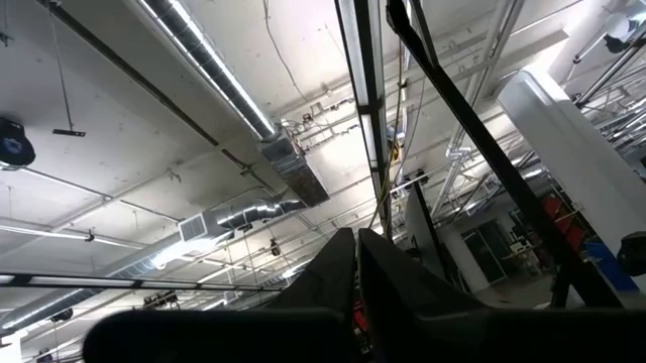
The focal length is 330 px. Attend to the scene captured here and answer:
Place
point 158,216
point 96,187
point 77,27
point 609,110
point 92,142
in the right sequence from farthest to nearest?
point 609,110 > point 158,216 > point 96,187 > point 92,142 > point 77,27

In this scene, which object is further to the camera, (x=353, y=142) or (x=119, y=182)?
(x=353, y=142)

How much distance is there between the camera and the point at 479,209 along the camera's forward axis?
3.913 metres

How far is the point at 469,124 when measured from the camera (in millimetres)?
638

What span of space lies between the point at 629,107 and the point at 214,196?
418.8 cm

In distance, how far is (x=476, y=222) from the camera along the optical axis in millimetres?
3884

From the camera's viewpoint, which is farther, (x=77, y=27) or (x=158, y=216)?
(x=158, y=216)

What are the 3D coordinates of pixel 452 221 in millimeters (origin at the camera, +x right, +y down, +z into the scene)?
(1521, 441, 3914)

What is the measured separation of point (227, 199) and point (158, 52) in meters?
1.457

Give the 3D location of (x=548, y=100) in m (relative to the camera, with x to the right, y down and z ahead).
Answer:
(1.603, -0.607, 2.331)

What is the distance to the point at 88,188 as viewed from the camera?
1.976m

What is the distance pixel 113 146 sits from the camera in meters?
1.802

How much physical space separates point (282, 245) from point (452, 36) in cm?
294.3

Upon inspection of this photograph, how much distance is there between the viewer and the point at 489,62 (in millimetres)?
2379

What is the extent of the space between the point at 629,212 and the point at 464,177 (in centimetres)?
212.6

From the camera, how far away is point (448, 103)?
66.6 centimetres

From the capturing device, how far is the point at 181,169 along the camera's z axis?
2.187 m
